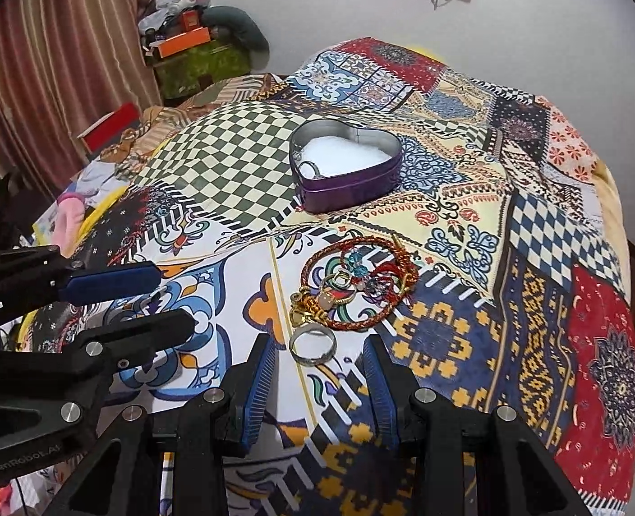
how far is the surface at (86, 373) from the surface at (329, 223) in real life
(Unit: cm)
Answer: It's about 15.7 cm.
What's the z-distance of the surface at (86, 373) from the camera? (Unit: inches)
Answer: About 2.5 in.
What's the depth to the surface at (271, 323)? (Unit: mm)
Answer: 134 mm or so.
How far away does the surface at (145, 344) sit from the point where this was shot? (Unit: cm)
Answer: 9.3 cm or so.
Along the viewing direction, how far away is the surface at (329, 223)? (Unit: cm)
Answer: 18.0 cm from the camera.
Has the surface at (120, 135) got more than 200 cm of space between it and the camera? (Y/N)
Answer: N
